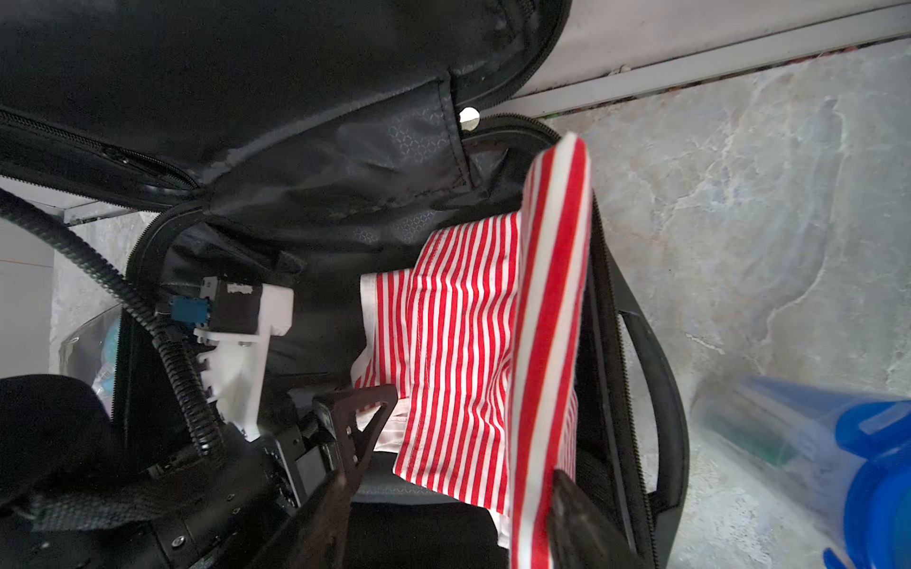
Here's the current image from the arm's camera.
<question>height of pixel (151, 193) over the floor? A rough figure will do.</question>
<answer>It's 103mm up.</answer>
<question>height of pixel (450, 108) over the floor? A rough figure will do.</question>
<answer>It's 127mm up.</answer>
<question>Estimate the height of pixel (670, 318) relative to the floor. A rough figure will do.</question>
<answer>Its height is 0mm.</answer>
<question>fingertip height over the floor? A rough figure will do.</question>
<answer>I'd estimate 199mm.</answer>
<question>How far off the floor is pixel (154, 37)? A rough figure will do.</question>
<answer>It's 196mm up.</answer>
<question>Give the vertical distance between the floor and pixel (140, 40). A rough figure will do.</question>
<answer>It's 196mm up.</answer>
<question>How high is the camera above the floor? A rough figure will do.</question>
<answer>The camera is at 291mm.</answer>
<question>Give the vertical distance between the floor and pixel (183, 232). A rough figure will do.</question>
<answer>Its height is 93mm.</answer>
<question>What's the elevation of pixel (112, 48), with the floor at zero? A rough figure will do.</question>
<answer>It's 198mm up.</answer>
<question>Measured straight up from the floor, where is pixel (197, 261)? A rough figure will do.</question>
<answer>It's 73mm up.</answer>
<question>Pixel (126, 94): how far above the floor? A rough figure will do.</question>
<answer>Its height is 177mm.</answer>
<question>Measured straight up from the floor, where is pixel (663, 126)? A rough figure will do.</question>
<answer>It's 0mm up.</answer>
